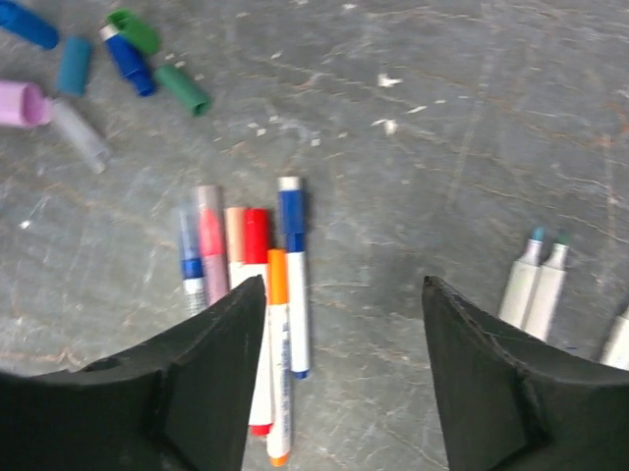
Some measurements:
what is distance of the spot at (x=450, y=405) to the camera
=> 4 inches.
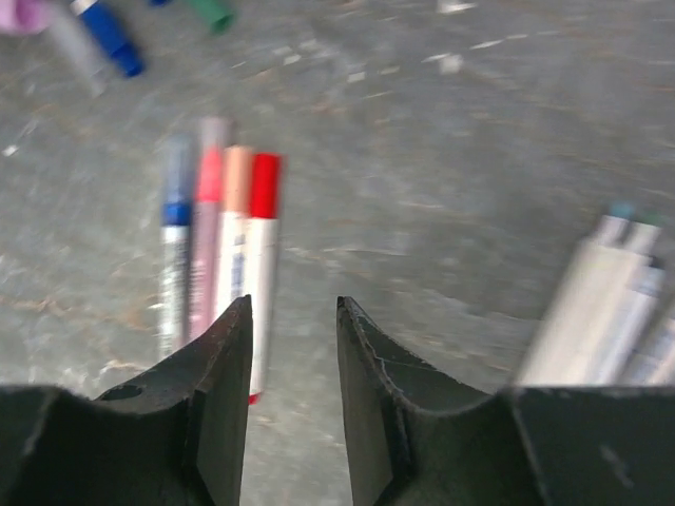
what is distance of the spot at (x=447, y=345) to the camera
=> 9 inches.
